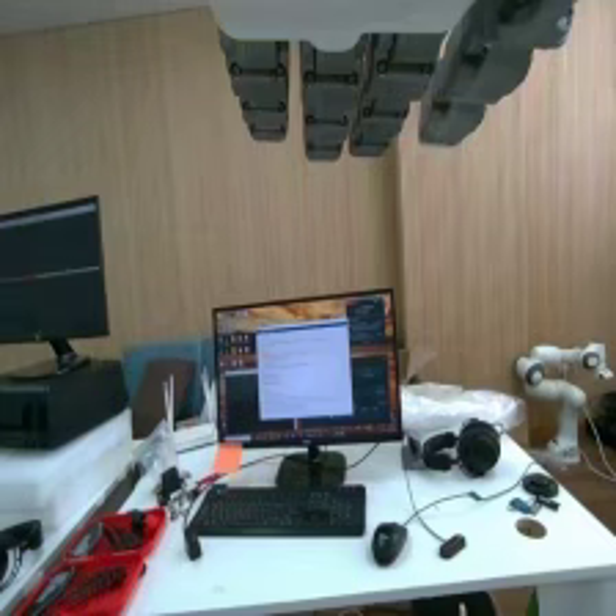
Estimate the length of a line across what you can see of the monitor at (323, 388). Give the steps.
Actual span ≈ 51.0 cm
Edge pixels: (219, 394), (397, 384)
Span in pixels = √((397 − 219)² + (394 − 384)²) = 178 px
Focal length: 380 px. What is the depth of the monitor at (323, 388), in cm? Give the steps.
Depth = focal length × actual span / span in pixels = 380 × 51.0 / 178 = 108.9 cm
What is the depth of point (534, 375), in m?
2.289
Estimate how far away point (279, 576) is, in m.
0.765
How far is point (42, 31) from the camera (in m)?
2.579
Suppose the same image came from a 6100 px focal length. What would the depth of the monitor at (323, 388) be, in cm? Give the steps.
Depth = focal length × actual span / span in pixels = 6100 × 51.0 / 178 = 1747.8 cm
